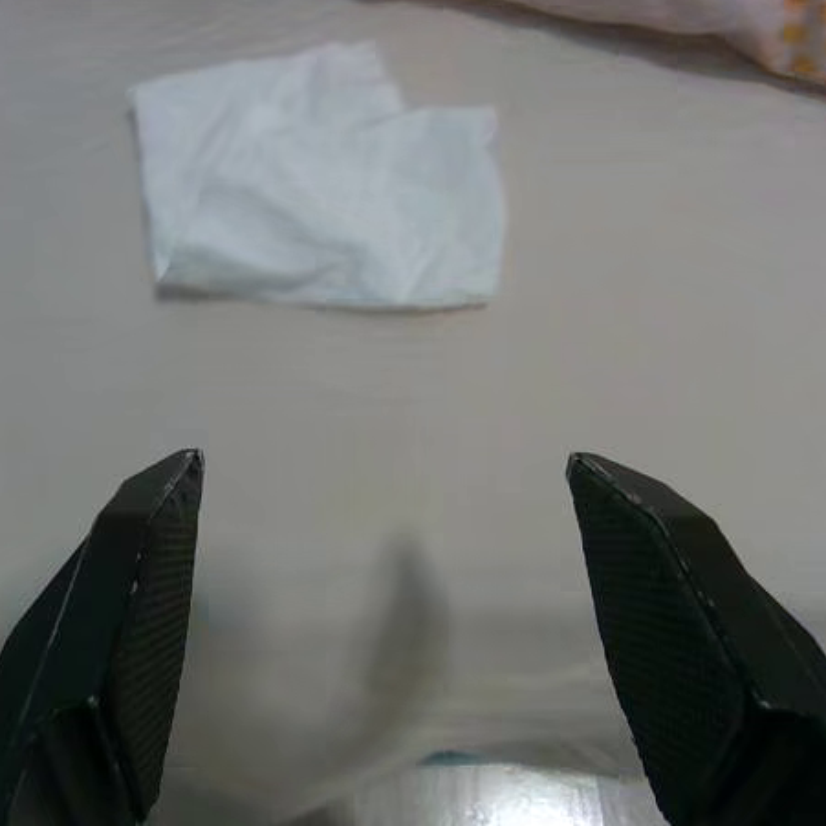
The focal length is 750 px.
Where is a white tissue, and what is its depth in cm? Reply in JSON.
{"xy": [295, 185], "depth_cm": 23.5}
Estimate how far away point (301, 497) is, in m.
0.200
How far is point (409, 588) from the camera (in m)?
0.187
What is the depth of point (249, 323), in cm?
23.0
